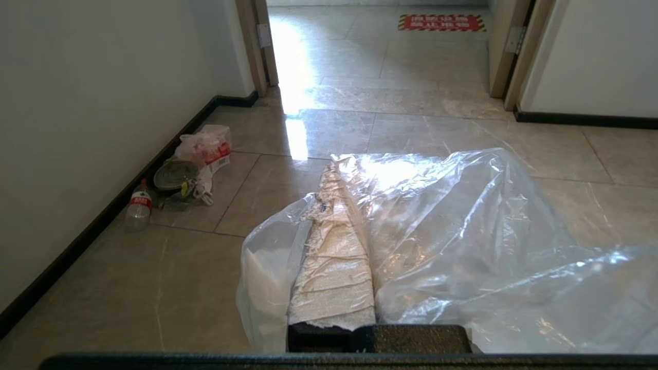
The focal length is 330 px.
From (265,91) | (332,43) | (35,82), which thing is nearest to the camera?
(35,82)

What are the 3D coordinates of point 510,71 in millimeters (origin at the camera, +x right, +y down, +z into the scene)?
(785, -498, 1427)

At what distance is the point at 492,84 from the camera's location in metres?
1.528

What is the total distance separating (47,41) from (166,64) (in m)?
0.439

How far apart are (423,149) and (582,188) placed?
0.524 metres

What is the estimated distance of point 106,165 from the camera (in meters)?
1.048

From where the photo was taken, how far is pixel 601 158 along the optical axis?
3.826 feet

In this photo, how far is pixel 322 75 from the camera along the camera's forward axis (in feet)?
5.995

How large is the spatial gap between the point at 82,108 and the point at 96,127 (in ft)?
0.224

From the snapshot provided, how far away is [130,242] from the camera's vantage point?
1.000m

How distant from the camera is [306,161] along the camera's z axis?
1.252 meters

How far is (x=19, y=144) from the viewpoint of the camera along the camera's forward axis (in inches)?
31.59

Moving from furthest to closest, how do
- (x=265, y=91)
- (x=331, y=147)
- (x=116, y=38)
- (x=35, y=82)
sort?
1. (x=265, y=91)
2. (x=331, y=147)
3. (x=116, y=38)
4. (x=35, y=82)

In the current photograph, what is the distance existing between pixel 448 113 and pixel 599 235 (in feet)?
2.432

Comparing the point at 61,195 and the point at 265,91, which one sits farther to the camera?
the point at 265,91

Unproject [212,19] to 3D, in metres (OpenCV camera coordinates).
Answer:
(-0.480, -0.693, 1.370)

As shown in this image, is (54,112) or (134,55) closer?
(54,112)

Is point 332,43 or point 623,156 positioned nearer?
point 623,156

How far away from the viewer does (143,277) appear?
90.1 centimetres

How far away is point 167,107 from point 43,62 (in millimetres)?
462

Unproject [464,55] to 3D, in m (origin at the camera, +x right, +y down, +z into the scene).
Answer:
(0.802, -0.777, 1.954)

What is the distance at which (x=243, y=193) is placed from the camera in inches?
44.72

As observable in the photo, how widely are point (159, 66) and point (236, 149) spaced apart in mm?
407
